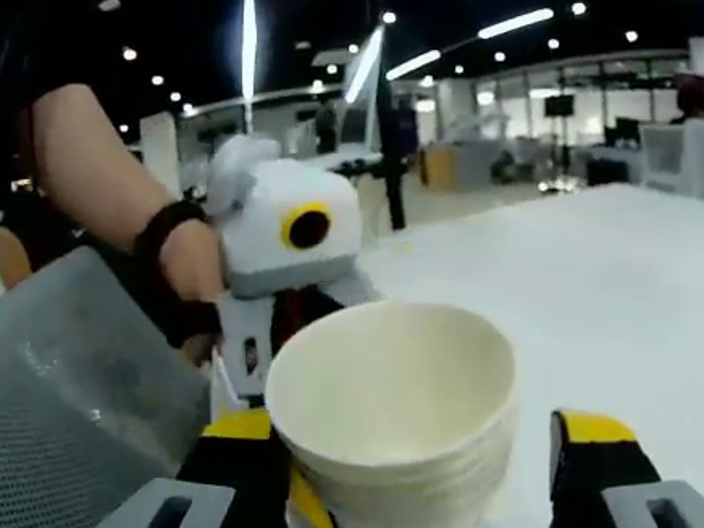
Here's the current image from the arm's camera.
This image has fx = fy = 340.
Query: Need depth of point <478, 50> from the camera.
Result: 474.8 cm
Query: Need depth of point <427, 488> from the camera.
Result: 6.7 cm
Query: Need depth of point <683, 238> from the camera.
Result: 39.2 cm
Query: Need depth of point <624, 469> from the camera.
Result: 5.2 cm
